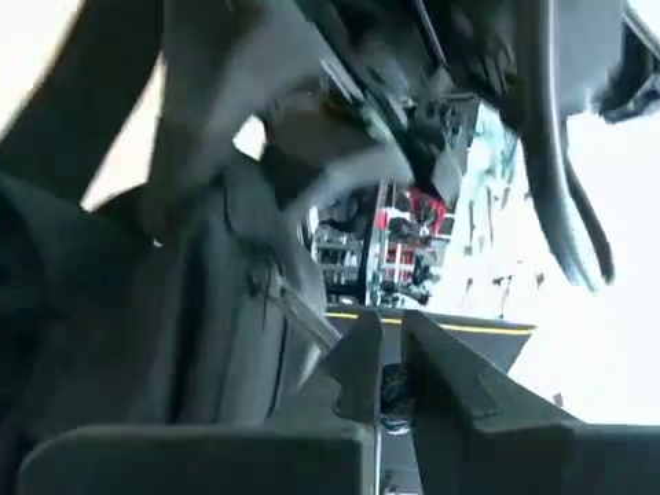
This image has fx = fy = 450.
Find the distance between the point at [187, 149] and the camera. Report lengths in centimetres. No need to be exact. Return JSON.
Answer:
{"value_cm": 13}
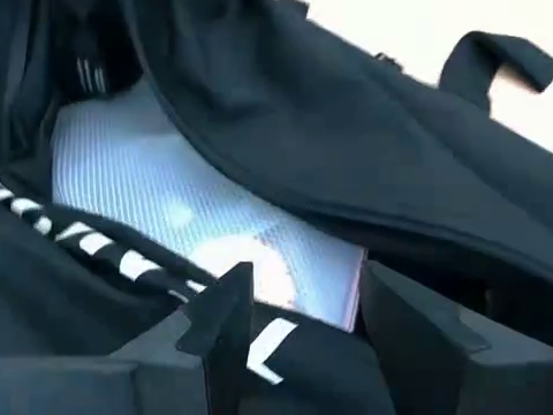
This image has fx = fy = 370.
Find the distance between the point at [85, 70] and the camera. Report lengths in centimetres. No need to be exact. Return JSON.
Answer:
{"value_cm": 26}
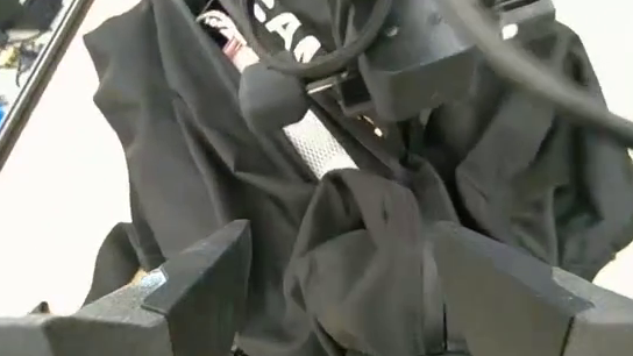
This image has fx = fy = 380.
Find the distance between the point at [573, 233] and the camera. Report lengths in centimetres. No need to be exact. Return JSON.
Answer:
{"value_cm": 23}
